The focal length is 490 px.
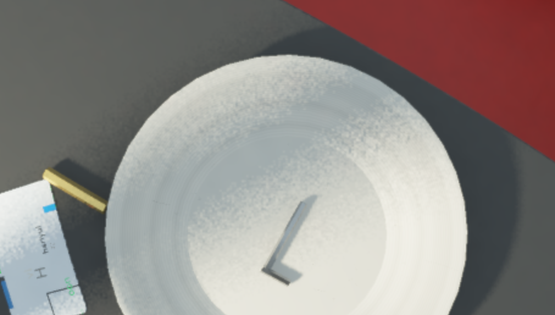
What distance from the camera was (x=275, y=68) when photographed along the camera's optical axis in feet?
0.919

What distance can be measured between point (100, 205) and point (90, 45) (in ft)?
0.334

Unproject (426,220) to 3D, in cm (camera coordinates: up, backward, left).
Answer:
(-3.8, -28.5, -8.9)

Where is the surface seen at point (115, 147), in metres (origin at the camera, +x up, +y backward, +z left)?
(0.006, -0.292, 0.100)

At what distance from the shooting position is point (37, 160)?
288 millimetres

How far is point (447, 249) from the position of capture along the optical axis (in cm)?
27.9

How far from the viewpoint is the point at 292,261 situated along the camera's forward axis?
28.8 cm

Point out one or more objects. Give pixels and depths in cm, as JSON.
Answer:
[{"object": "card", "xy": [32, 255], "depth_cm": 28.2}, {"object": "plate", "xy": [239, 203], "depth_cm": 28.9}, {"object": "hex key", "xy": [281, 244], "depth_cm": 28.5}]

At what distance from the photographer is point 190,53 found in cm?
30.0

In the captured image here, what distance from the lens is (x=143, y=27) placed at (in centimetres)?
29.9

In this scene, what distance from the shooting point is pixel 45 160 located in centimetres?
28.8

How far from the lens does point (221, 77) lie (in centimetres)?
27.7
